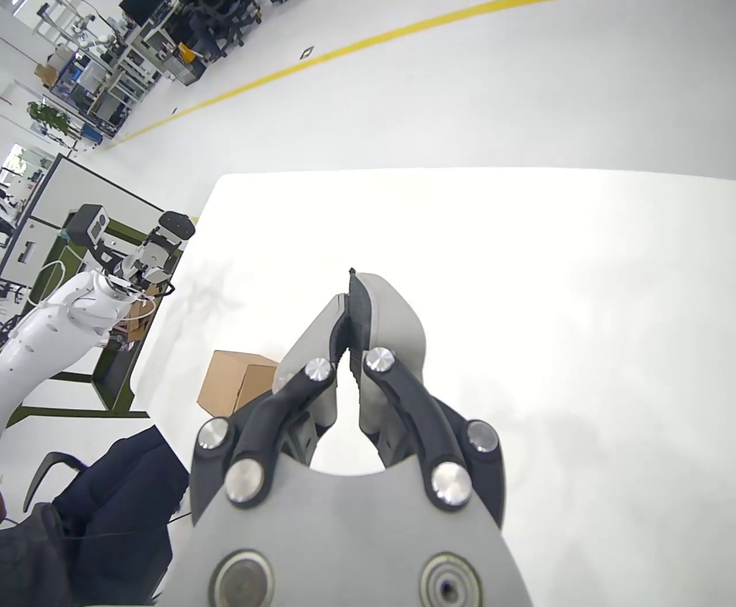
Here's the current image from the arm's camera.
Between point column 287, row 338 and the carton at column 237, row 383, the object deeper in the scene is point column 287, row 338.
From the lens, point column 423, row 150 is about 119.0 cm away.
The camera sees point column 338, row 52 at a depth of 184.1 cm.
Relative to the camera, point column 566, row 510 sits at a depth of 21.2 cm.
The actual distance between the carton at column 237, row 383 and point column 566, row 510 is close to 36.8 cm.
